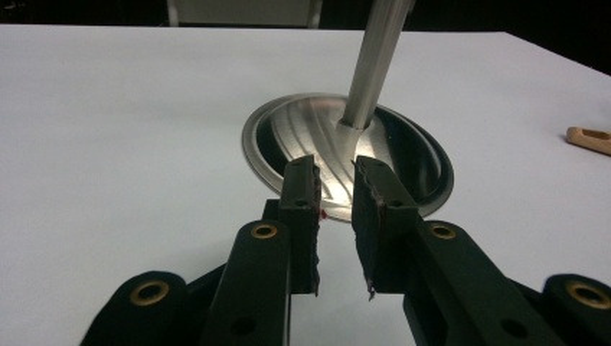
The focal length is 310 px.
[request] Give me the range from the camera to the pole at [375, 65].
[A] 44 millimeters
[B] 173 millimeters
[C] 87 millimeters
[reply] B
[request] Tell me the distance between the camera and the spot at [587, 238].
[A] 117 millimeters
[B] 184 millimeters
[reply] B
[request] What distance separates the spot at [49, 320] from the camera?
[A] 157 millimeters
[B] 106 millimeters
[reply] B
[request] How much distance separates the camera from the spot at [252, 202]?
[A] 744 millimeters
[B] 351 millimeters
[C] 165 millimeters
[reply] C
